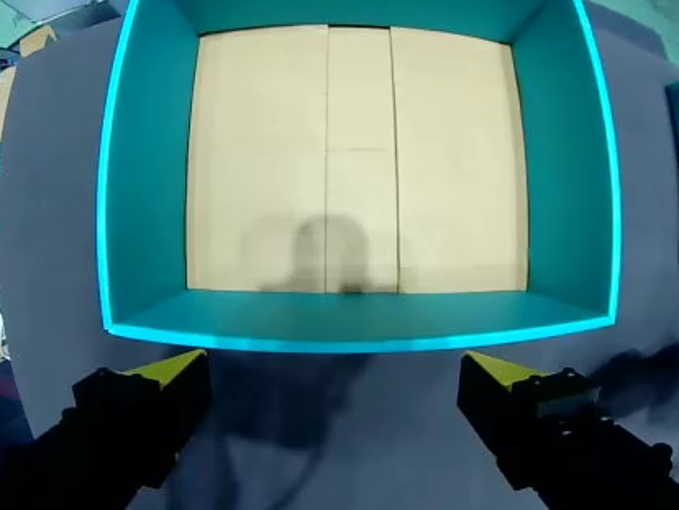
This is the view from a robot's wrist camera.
From the lens, the spot at pixel (x=143, y=195) is about 241 mm away.
The spot at pixel (x=310, y=107) sits 316 mm from the camera.
Of the two, the spot at pixel (x=91, y=117) and the spot at pixel (x=587, y=71), the farther is the spot at pixel (x=91, y=117).
Relative to the camera, the spot at pixel (x=192, y=25) sits at a depth of 282 mm.
